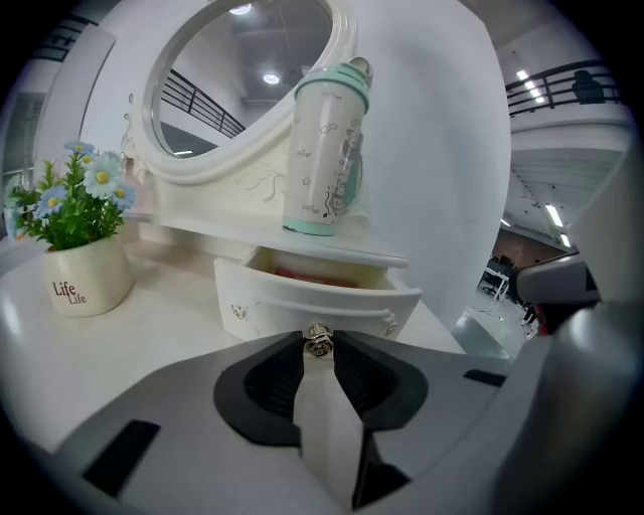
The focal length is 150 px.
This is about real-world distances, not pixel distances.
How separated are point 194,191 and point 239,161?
11.6cm

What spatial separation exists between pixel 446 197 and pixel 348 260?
12.86 inches

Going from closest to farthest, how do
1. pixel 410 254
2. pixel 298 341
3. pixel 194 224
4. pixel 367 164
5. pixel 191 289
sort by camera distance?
1. pixel 298 341
2. pixel 194 224
3. pixel 191 289
4. pixel 367 164
5. pixel 410 254

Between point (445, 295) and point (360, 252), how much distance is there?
420 mm

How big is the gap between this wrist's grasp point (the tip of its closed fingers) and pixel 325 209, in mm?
112

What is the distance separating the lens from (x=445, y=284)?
13.94 inches

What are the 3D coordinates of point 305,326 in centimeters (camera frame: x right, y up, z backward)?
(-1.0, -5.1, -10.7)

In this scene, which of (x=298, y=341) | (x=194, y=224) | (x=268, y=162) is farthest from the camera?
(x=268, y=162)

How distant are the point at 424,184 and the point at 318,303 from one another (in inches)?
13.12

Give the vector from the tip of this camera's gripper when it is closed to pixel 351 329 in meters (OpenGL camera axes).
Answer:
(0.018, -0.003, -0.002)

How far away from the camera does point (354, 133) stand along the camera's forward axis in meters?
0.129

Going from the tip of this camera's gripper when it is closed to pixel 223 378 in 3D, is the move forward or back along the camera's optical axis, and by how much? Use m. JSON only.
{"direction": "back", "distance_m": 0.066}

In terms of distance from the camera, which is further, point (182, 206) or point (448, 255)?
point (448, 255)

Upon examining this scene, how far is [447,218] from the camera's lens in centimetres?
29.0

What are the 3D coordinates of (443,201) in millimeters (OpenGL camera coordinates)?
(282, 128, -277)

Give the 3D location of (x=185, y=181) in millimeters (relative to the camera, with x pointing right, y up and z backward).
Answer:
(-257, 148, -218)

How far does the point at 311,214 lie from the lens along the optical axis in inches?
6.00

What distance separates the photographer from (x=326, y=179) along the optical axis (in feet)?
0.457

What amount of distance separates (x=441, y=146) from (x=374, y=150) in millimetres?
164

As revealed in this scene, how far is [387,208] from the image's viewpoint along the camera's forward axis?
0.286 metres

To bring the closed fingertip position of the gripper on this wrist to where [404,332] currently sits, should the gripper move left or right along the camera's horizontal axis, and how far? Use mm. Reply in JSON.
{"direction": "right", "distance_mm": 102}

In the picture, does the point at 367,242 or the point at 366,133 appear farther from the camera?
the point at 366,133

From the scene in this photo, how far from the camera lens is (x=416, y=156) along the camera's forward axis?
0.245m

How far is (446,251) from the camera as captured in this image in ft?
1.049

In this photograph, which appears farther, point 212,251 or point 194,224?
point 212,251

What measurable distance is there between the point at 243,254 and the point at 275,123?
23.8 cm

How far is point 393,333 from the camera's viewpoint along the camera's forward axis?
4.78 inches
